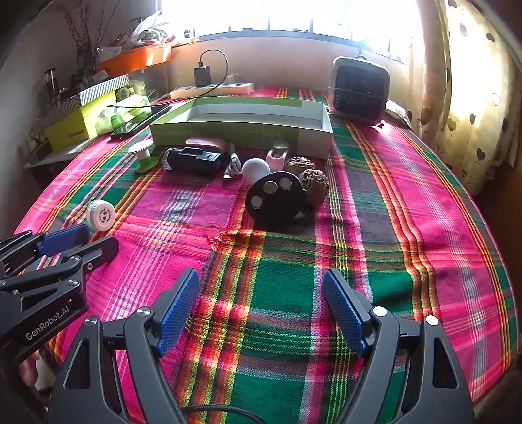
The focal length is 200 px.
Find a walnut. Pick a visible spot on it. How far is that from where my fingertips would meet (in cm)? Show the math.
Where the fingertips would meet: pixel (261, 273), depth ~ 12.9 cm
Walnut: pixel (314, 181), depth ~ 15.0 cm
Ahead = object depth - fingertip depth = 15.0 - 12.9 = 2.1 cm
Right of the fingertips ~ 4.1 cm
Down from the fingertips ~ -6.5 cm
Straight-line distance = sqrt(ahead**2 + right**2 + down**2) = sqrt(2.1**2 + 4.1**2 + (-6.5)**2) = 8.0 cm
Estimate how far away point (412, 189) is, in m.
0.191
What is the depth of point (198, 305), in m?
0.108
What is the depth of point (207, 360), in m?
0.085
